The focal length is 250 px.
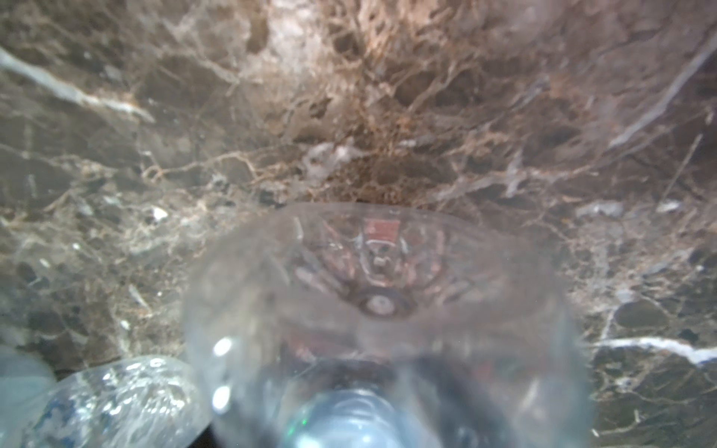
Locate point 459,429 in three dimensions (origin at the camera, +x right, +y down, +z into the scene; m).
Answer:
(0.025, 0.045, 0.062)

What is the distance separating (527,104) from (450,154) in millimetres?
24

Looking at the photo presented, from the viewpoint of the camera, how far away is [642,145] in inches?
2.97

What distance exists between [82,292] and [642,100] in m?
0.186

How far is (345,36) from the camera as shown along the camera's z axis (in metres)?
0.066

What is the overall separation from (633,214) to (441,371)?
80 mm

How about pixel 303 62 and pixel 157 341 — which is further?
pixel 157 341

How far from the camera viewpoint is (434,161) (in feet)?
0.250

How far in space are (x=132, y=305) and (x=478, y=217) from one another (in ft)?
0.404

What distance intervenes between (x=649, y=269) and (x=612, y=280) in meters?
0.012

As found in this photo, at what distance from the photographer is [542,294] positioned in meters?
0.090

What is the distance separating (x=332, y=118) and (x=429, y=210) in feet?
0.130

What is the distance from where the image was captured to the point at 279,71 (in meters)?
0.068

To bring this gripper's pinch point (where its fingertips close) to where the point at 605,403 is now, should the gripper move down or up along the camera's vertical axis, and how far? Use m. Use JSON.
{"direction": "down", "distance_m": 0.018}

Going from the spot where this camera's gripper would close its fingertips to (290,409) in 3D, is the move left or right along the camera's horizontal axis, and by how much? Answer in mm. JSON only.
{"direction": "left", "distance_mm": 22}

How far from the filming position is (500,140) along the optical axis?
0.075m

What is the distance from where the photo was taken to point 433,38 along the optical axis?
0.067 metres

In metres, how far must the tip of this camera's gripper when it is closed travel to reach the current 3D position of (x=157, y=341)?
0.074

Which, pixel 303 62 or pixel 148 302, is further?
pixel 148 302

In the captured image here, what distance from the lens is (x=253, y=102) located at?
0.071 meters

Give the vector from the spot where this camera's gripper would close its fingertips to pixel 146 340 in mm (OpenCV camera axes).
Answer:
(-77, -12, 0)

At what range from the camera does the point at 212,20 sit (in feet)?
0.212

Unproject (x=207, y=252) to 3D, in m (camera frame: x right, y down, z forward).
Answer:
(-0.049, 0.007, 0.084)

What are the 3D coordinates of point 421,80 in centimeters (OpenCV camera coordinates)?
(1.8, -3.9, 6.9)
